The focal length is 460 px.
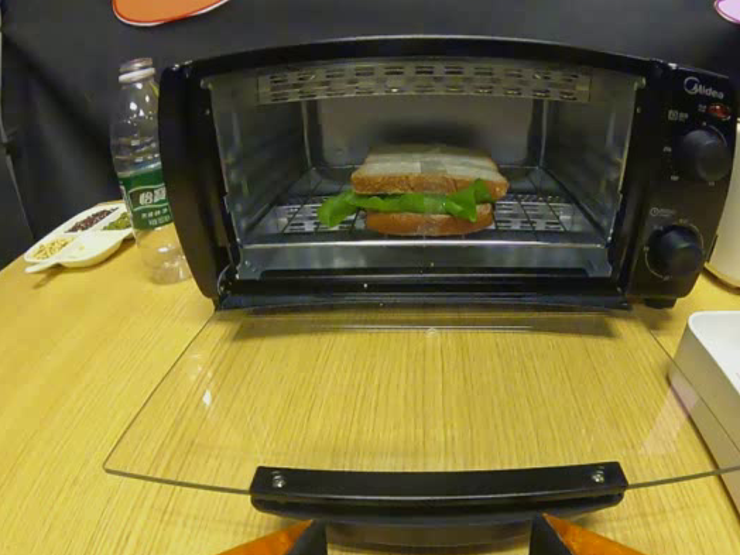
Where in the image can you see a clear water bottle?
(141,165)

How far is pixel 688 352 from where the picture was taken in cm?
19.8

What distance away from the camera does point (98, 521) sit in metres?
0.165

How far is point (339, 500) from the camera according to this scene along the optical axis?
140 millimetres

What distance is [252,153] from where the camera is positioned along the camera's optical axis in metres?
0.319

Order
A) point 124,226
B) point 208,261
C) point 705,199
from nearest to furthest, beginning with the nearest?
point 705,199 → point 208,261 → point 124,226

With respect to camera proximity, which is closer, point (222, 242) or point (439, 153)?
point (222, 242)

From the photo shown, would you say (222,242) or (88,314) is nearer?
(222,242)

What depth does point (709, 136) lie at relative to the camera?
0.639 feet

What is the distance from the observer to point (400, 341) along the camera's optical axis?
0.924ft

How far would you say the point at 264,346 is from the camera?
291mm

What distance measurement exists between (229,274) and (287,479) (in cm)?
18.8

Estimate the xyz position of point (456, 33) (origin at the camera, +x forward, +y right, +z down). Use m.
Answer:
(0.595, 0.113, -0.434)

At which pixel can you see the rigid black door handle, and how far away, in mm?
(438, 486), 141 mm

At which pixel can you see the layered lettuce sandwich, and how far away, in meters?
(427, 192), 0.289 meters

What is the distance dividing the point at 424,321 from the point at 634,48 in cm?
62.5

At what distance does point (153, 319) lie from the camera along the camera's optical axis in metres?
0.334

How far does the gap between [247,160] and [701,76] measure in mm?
302

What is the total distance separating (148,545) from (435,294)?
0.235 m

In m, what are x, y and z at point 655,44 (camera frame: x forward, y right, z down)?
(0.518, 0.418, -0.445)
